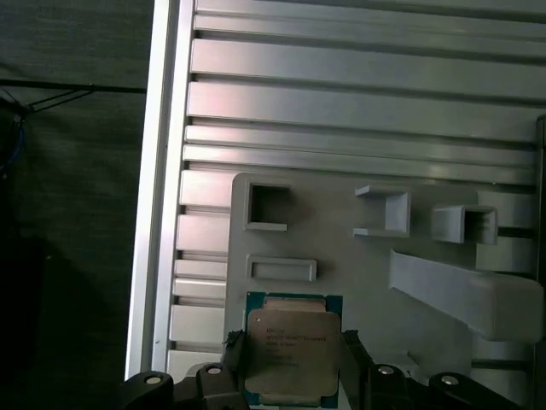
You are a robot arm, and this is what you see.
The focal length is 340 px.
What distance is the cpu at pixel (295,336) from the camera at? A rough figure will do. Its depth is about 15 centimeters.
Determine whether the point at (41,153) or the point at (415,33) is closer to the camera. I'd say the point at (415,33).
What's the camera's distance to the point at (380,25)? A rough figure will do. That's 31 centimeters.
I want to know how far the grey holder at pixel (376,274) is from the camera. A rough figure will do. Looks like 29 centimeters.
Find the distance between the point at (420,332) and the camera. A rough figure will do. 29 centimeters, roughly.
Is the point at (124,336) or the point at (201,350) the nearer one? It looks like the point at (201,350) is nearer.
